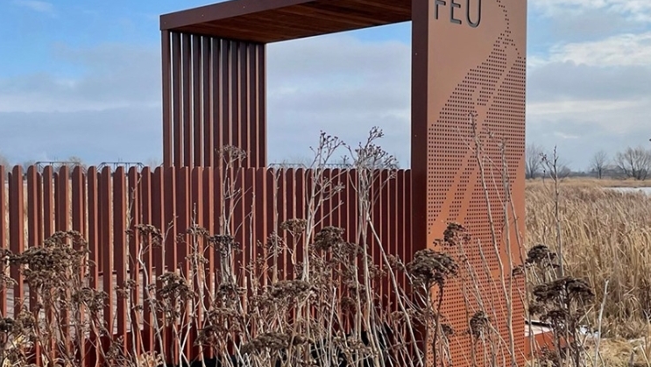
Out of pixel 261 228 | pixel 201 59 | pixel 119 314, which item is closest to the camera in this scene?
pixel 119 314

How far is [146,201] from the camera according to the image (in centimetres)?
515

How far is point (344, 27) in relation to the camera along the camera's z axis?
8.15 m

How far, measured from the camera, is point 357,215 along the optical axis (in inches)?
247

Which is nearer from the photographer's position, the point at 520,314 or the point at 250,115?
the point at 520,314

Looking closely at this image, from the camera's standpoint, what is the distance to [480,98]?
6.51 metres

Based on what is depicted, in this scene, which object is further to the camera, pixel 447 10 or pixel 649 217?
pixel 649 217

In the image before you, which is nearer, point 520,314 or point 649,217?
point 520,314

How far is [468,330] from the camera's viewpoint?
2933 millimetres

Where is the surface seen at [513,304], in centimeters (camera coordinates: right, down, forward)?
(157, 101, 666)

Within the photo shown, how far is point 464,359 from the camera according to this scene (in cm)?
622

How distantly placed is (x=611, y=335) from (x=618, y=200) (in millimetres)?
3092

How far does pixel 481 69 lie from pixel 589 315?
2439 millimetres

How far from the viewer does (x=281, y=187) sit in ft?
19.4

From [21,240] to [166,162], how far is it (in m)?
4.18

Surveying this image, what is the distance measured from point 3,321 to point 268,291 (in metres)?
1.02

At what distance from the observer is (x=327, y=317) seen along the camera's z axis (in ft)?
14.3

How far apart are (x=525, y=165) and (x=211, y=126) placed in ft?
11.4

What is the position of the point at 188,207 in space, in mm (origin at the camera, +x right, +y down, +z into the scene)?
(-934, 162, 5356)

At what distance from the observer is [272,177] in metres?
5.86

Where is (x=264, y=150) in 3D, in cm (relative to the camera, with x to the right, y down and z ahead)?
(-72, -39, 920)

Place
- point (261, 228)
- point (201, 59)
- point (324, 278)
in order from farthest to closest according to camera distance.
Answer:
1. point (201, 59)
2. point (261, 228)
3. point (324, 278)

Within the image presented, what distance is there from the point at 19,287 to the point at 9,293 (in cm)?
217
